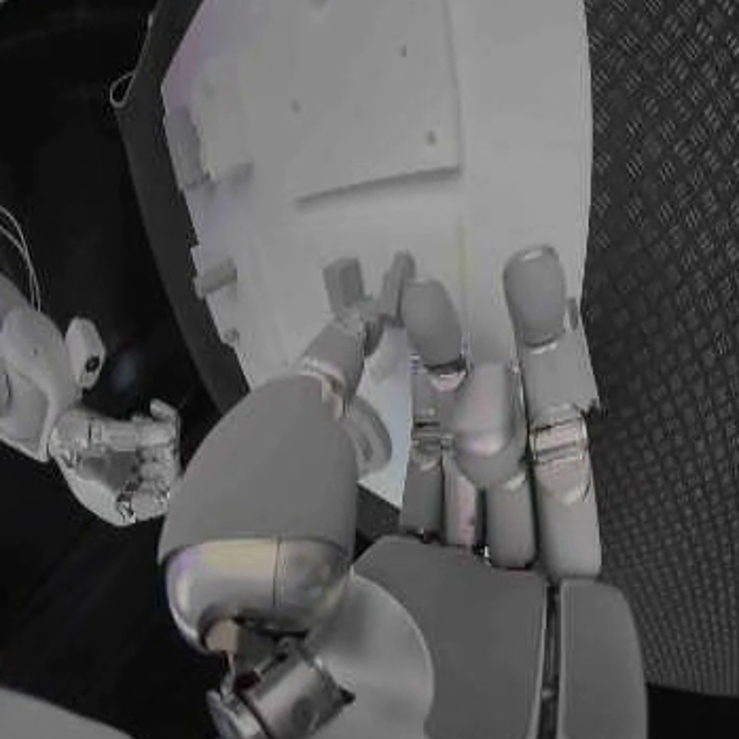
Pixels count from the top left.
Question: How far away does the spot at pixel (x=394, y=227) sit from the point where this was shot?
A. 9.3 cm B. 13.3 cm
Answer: B. 13.3 cm

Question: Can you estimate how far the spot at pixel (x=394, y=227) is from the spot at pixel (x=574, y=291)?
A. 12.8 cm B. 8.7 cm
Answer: B. 8.7 cm

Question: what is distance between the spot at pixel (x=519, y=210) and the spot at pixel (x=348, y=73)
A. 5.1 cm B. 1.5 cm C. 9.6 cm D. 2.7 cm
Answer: C. 9.6 cm

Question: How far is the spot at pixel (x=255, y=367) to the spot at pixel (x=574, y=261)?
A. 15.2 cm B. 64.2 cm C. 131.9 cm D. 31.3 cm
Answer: D. 31.3 cm

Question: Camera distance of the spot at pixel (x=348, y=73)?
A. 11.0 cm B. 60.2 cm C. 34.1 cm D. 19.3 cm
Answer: A. 11.0 cm

